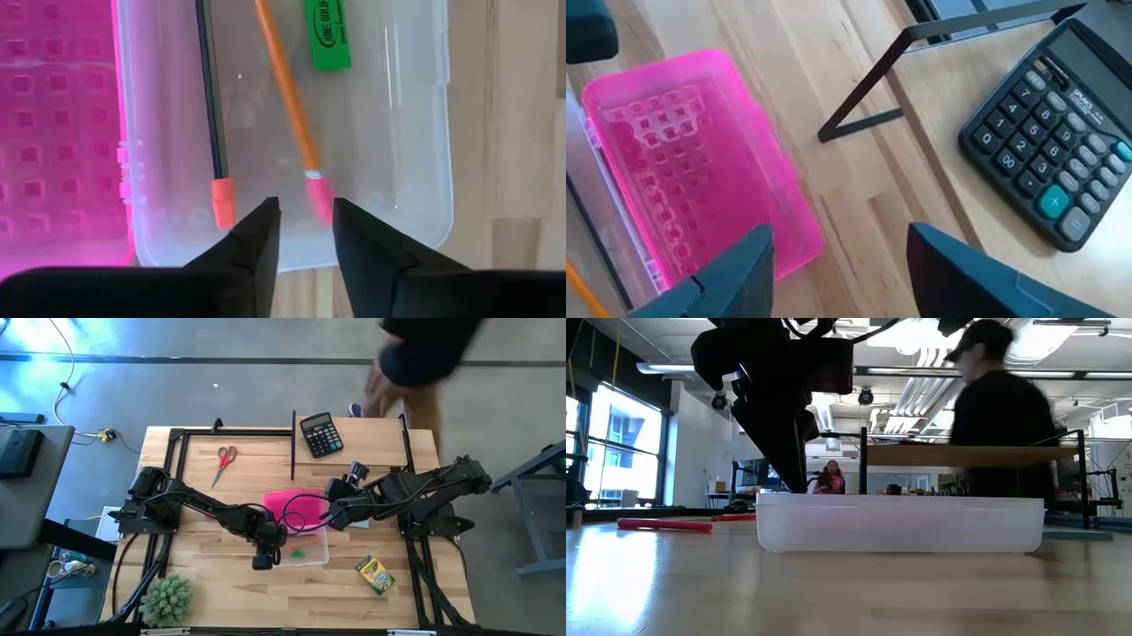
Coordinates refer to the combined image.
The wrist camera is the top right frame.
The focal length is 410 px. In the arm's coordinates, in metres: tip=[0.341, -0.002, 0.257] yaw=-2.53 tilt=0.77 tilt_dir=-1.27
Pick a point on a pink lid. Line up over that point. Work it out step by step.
Pink lid: at (705, 157)
Going straight down, the gripper lands at: (730, 299)
Offset right in the image ≈ -0.031 m
Offset up in the image ≈ 0.125 m
Image right, in the arm's axes = (cos(yaw), sin(yaw)) = (cos(-2.53), sin(-2.53)) = (-0.819, -0.574)
Image up, in the arm's axes = (-sin(yaw), cos(yaw)) = (0.574, -0.819)
Move = offset right * image right + offset up * image up = -0.031 * (-0.819, -0.574) + 0.125 * (0.574, -0.819) = (0.097, -0.085) m
Goal = tip + move = (0.341, -0.002) + (0.097, -0.085) = (0.438, -0.087) m
Length of the move = sqrt(0.097^2 + (-0.085)^2) = 0.129 m
Lined up before the move (within 0.02 m)? 0.129 >= 0.02, so no
